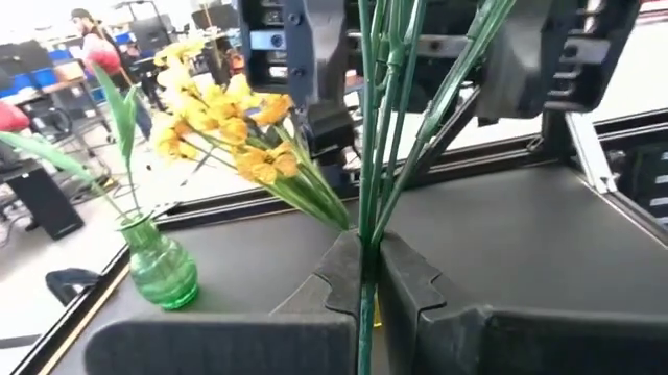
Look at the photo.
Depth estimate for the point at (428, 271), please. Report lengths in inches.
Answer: 3.0
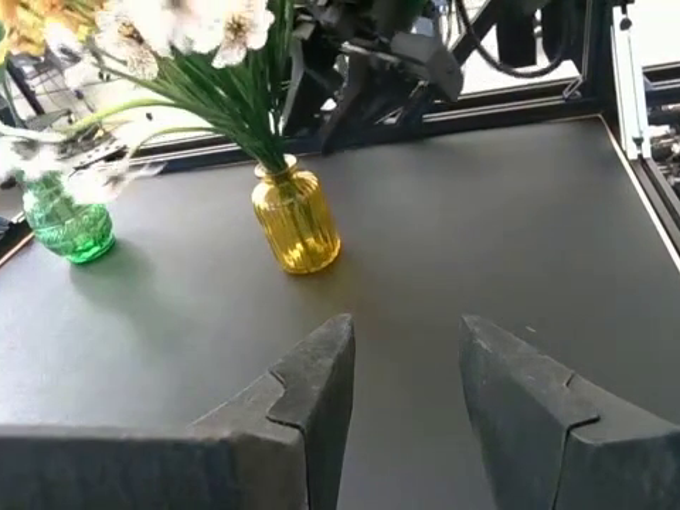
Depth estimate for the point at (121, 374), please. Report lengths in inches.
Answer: 15.0
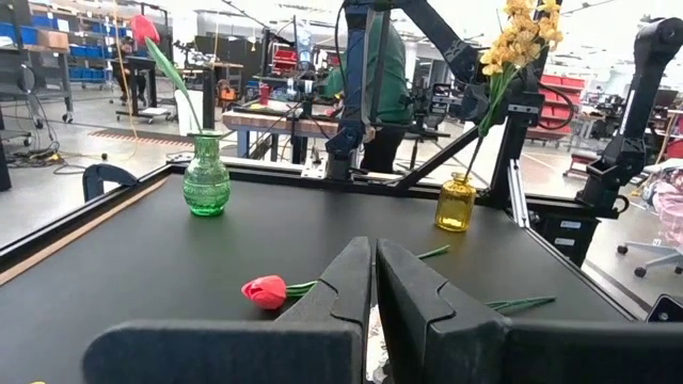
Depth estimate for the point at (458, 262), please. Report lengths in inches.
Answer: 20.2
